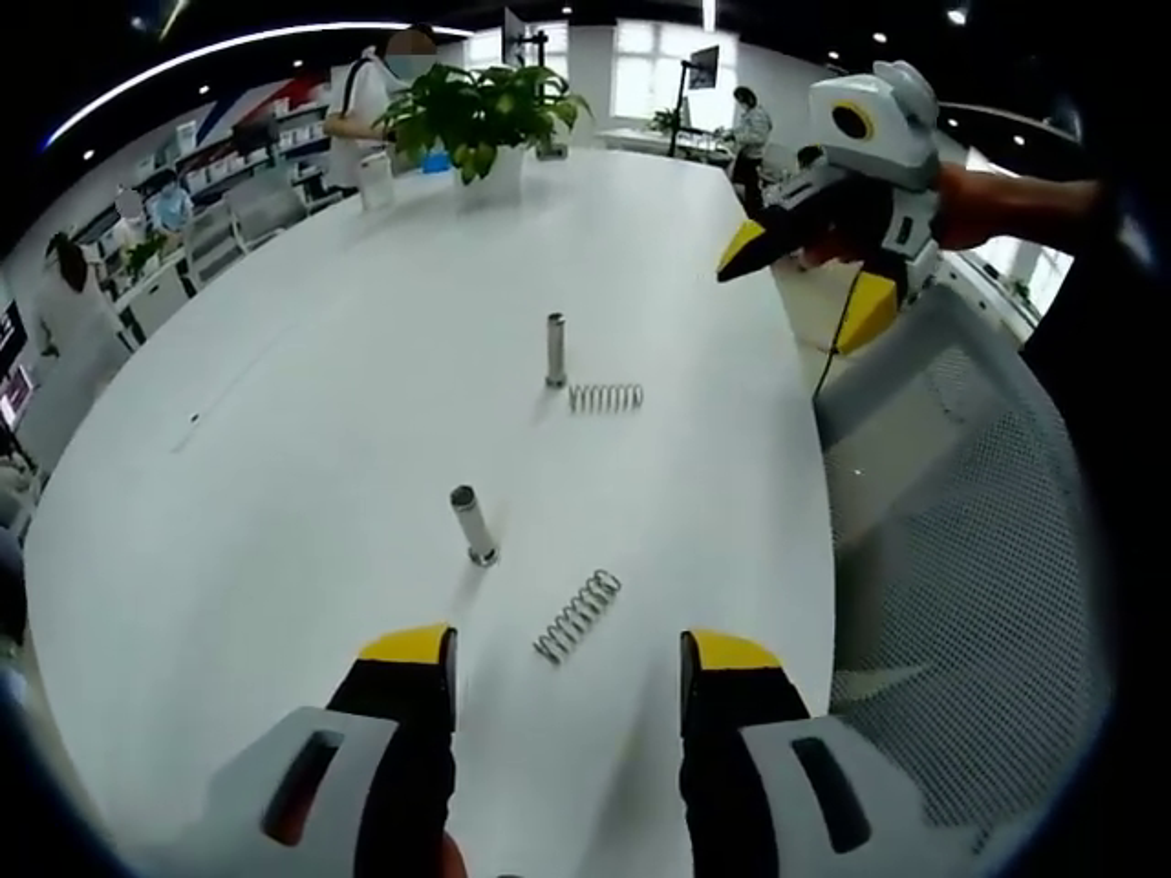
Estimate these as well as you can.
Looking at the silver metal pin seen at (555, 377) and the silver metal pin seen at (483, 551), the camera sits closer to the silver metal pin seen at (483, 551).
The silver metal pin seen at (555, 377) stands 56 millimeters high.
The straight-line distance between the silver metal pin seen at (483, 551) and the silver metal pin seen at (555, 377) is 144 millimeters.
